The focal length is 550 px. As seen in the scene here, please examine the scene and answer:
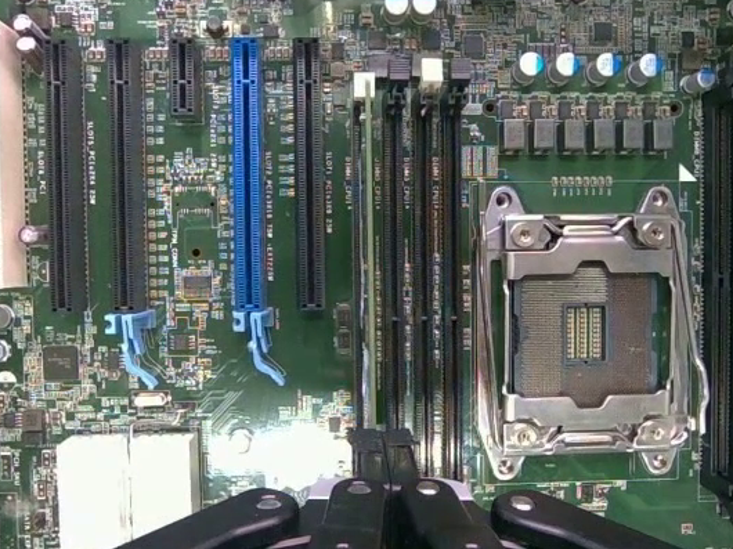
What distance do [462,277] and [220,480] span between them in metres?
0.11

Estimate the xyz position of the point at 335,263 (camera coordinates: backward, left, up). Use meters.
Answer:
(-0.190, 0.011, 0.004)

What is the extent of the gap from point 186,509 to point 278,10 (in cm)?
17.4

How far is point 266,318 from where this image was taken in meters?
0.18

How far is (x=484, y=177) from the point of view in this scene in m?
0.19

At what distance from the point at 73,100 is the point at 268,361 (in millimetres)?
111

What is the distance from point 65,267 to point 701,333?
22.4 centimetres

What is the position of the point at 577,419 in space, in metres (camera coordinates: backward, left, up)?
(-0.190, -0.074, -0.051)

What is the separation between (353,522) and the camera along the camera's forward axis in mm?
92

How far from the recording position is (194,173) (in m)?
0.19

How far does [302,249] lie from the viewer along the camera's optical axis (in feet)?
0.61

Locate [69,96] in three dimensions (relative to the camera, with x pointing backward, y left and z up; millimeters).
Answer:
(-180, 100, 60)

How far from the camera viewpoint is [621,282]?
0.19m

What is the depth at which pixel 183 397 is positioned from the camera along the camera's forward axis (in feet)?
0.62

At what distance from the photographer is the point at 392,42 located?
189mm

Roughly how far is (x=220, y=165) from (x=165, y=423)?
0.301 ft

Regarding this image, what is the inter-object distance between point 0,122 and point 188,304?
8.4cm

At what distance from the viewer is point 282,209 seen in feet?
0.62
